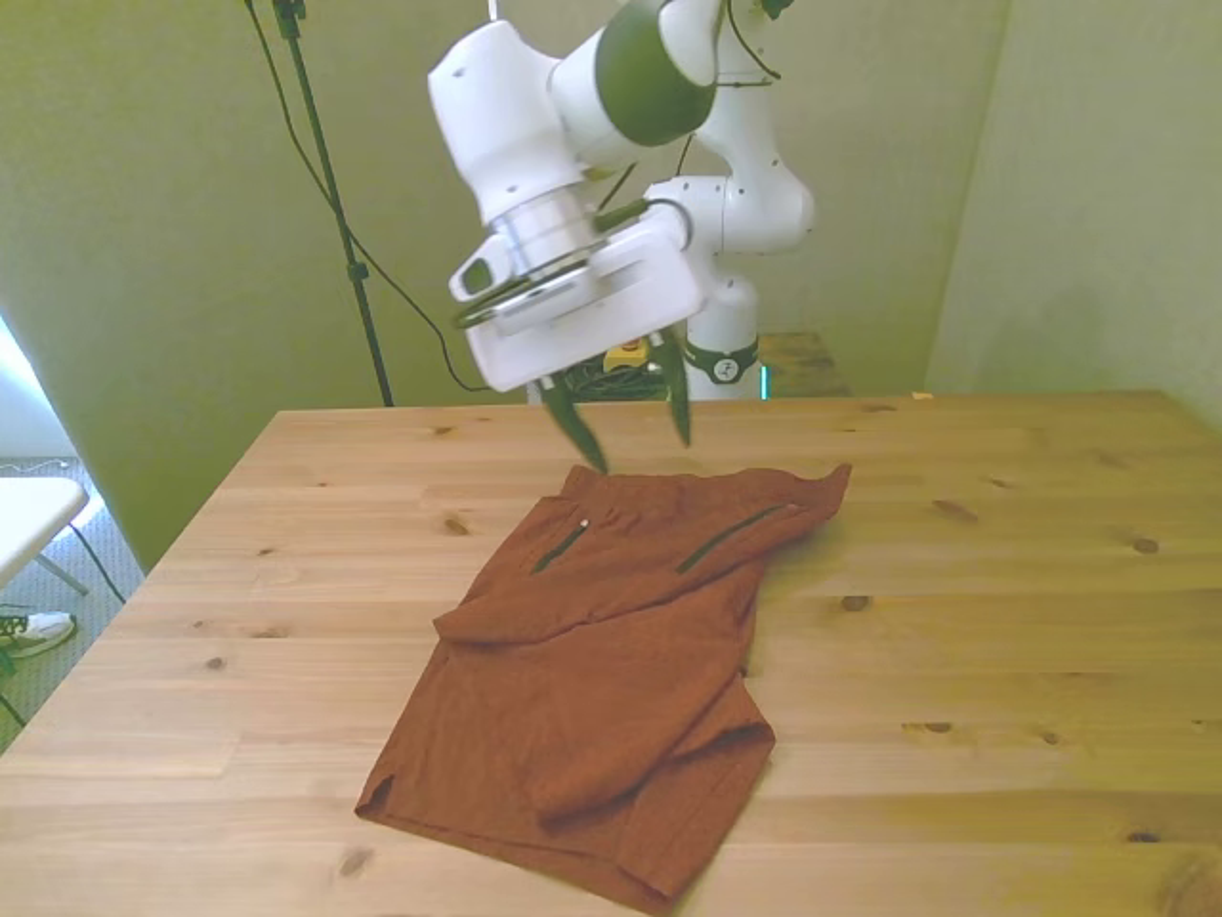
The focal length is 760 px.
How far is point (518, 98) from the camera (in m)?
0.542
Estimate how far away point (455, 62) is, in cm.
53.6
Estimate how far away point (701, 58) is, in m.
0.543
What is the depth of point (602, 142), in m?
0.586
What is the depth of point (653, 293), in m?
0.574
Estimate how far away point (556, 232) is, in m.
0.560
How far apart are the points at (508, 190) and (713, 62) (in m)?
0.178
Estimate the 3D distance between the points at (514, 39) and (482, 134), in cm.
7.6
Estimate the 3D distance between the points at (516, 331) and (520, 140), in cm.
14.6
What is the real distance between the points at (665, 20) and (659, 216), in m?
0.131
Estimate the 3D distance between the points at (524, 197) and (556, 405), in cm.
17.2
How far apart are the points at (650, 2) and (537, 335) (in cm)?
25.1
